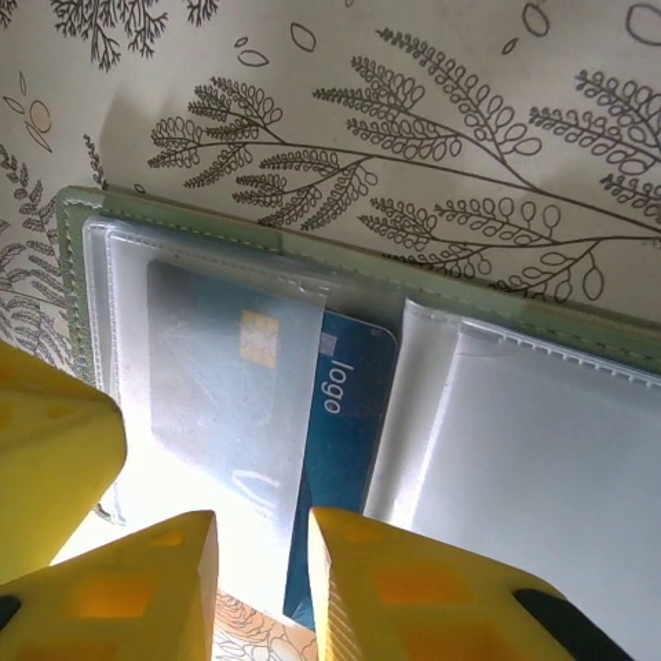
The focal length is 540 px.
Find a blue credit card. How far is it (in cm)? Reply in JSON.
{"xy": [358, 351], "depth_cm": 9.6}
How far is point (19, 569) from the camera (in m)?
0.09
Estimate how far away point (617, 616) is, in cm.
8.8
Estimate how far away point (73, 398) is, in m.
0.11
